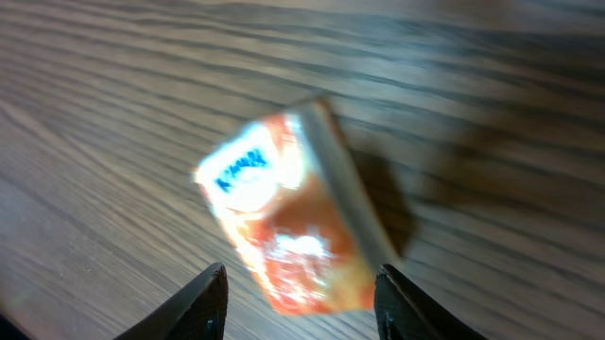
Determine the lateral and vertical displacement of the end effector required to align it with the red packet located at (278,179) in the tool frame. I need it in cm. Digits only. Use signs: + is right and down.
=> -0.7, -2.7
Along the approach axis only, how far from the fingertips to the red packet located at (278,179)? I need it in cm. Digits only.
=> 1.5
